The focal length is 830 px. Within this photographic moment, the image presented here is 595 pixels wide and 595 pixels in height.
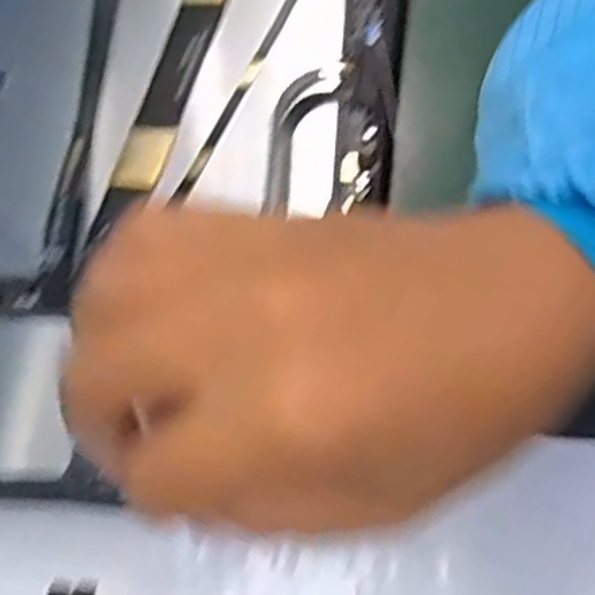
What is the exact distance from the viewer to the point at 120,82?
263 millimetres

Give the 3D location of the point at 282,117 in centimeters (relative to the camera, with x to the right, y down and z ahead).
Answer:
(-0.4, -5.5, 25.3)

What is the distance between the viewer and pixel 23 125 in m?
0.265

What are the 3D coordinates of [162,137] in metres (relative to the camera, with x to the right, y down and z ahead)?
(-0.039, -0.048, 0.255)

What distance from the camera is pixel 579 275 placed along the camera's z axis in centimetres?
17.4

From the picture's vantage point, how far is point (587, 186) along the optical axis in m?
0.176

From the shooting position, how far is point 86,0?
0.894ft

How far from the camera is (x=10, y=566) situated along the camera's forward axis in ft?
0.816

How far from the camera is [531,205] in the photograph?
0.605 ft

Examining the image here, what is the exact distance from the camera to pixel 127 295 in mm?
179

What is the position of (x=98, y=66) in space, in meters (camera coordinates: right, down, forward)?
(-0.060, -0.072, 0.268)

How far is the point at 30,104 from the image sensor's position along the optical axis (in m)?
0.267
